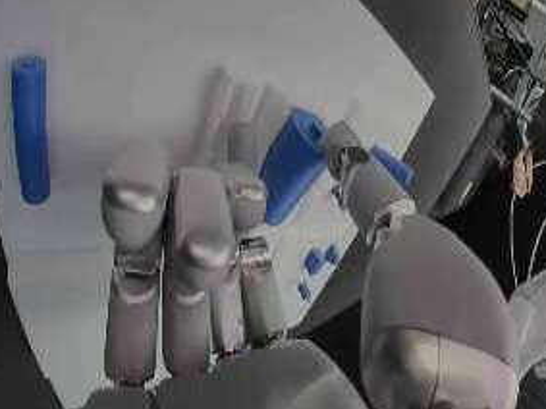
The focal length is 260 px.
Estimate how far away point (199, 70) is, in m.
0.12
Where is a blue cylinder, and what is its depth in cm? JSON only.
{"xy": [292, 164], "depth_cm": 15.6}
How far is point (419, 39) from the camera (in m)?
0.21
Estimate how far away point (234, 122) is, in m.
0.14
